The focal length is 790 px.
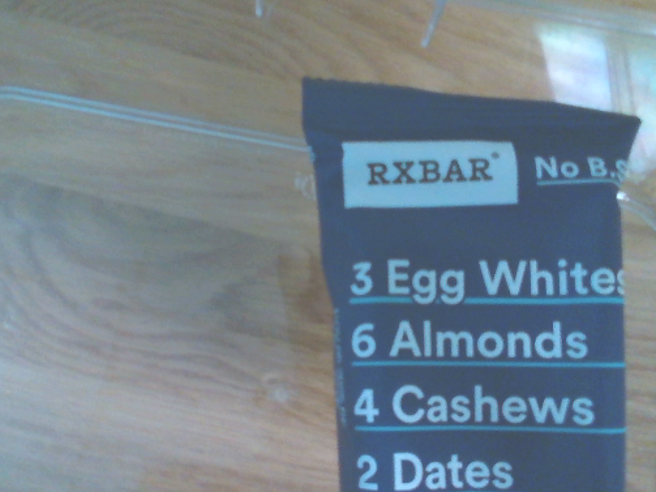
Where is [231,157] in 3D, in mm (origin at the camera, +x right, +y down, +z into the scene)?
(-31, -29, 254)

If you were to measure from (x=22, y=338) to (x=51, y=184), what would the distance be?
0.160 feet

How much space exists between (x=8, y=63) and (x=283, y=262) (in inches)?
4.29

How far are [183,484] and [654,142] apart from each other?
18.3cm

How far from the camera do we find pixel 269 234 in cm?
25.0

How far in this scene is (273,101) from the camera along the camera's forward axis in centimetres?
25.4

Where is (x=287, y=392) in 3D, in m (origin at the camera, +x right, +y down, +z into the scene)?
(-0.013, 0.045, 0.246)

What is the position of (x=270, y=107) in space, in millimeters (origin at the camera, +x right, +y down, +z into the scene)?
(-18, -45, 254)

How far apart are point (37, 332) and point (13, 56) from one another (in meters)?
0.088

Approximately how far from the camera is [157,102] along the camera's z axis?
0.830 feet

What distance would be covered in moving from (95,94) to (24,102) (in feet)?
0.075

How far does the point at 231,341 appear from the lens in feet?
0.806

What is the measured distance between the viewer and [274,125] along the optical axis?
0.254m

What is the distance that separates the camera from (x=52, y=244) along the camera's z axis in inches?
9.71

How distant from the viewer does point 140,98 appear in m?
0.253

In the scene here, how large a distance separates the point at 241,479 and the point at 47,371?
0.068 metres

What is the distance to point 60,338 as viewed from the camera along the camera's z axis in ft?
0.798

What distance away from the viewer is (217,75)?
0.835 feet
